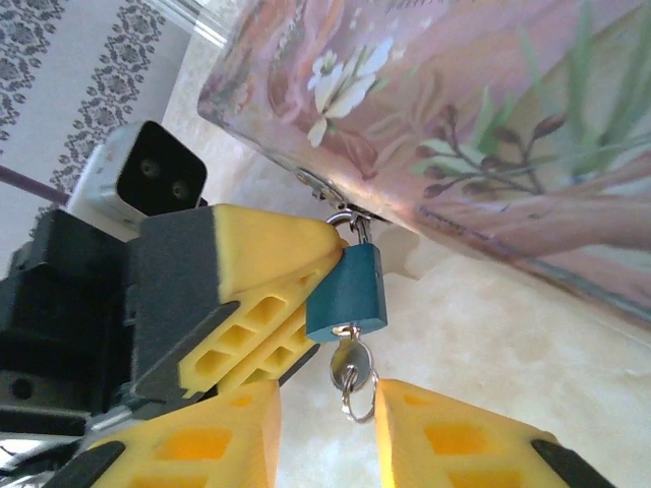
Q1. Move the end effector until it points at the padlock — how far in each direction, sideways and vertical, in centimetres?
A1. right by 0.6 cm; up by 0.9 cm

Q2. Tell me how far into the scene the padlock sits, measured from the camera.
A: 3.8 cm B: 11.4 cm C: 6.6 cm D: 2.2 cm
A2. B

